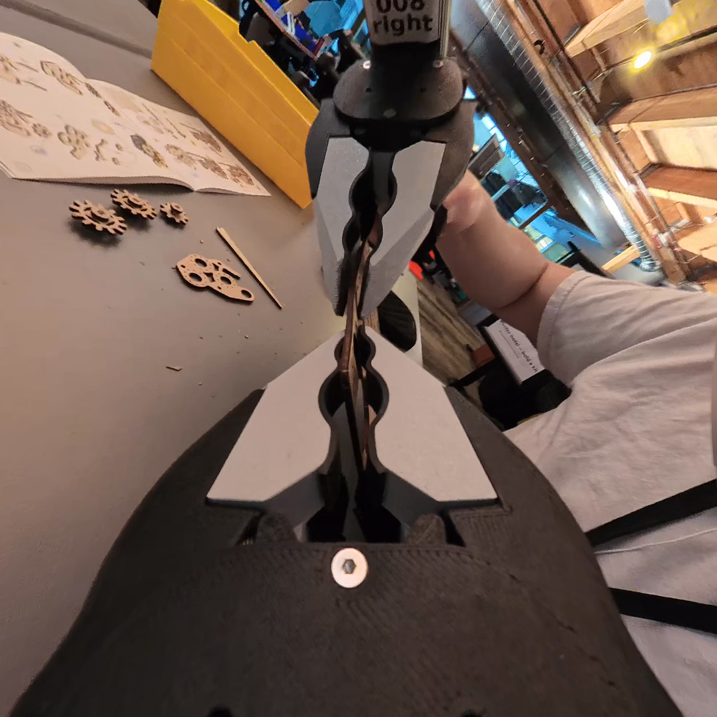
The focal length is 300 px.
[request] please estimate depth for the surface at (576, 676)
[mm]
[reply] That's 39mm.
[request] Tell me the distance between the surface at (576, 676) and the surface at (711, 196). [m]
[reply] Estimated: 6.03m.
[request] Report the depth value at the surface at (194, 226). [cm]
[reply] 29cm from the camera.
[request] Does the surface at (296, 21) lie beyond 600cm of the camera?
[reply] no
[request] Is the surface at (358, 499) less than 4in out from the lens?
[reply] no
